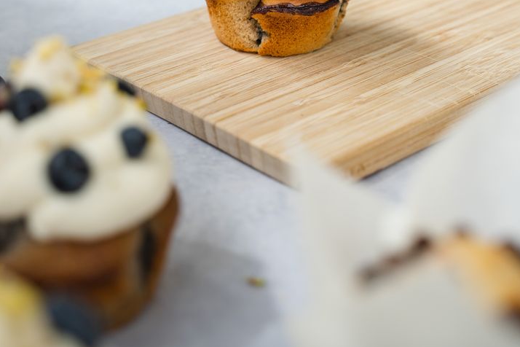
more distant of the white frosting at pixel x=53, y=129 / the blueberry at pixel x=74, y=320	The white frosting
